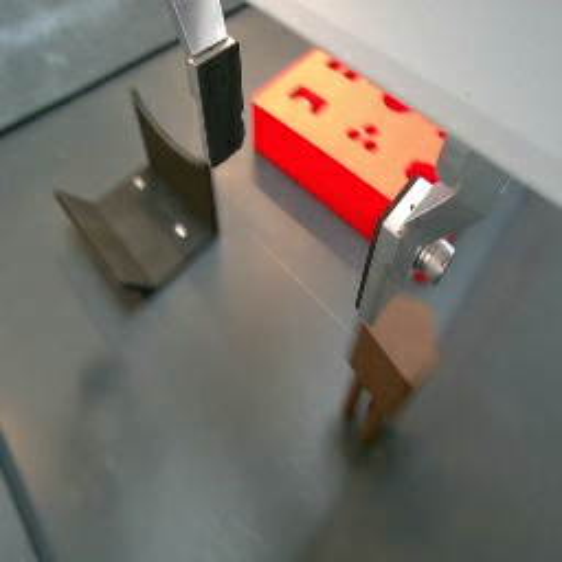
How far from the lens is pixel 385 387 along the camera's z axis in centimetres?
19.7

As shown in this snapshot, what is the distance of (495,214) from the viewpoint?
1.228 ft

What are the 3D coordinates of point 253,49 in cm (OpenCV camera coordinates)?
(-3.3, -27.0, 53.0)

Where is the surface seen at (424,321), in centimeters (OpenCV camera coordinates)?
(8.5, 1.7, 19.3)

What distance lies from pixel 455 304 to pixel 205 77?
27.9cm

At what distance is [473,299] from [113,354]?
318 mm

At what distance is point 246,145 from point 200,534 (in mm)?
319

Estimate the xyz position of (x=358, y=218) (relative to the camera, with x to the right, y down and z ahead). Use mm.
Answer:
(86, -48, 349)

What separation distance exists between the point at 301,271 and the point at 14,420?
257 millimetres

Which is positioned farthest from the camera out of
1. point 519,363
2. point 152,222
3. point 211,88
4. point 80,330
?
point 152,222

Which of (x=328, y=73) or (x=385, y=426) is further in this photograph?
(x=328, y=73)

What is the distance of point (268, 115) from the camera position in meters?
0.371

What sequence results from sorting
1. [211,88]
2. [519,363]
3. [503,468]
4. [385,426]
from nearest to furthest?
[211,88], [503,468], [519,363], [385,426]

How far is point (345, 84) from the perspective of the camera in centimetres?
39.6

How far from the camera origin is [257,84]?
0.485 metres

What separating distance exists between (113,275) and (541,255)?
36.3cm

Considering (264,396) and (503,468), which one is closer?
(503,468)

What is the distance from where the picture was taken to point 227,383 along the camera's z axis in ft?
0.926

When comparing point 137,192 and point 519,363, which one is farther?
point 137,192

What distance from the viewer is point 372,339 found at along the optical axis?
0.628 ft

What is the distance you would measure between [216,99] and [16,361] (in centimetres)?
26.4

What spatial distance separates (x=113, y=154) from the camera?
1.354 ft

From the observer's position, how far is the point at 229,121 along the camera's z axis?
6.16 inches
